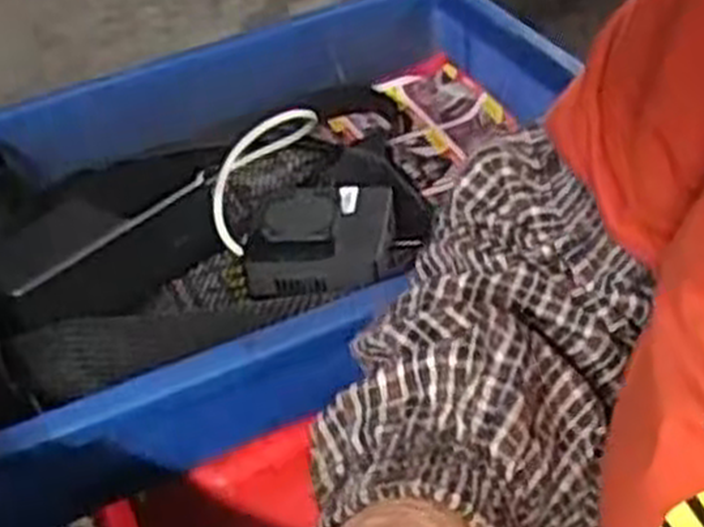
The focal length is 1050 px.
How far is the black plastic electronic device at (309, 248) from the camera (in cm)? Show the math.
Edges: (246, 244), (393, 244)
Real size ≈ 8.2 cm
Size in the image = 393 − 246 = 147 px
Distance = focal length × real size ÷ size in the image = 1050 × 8.2 ÷ 147 = 58.6 cm
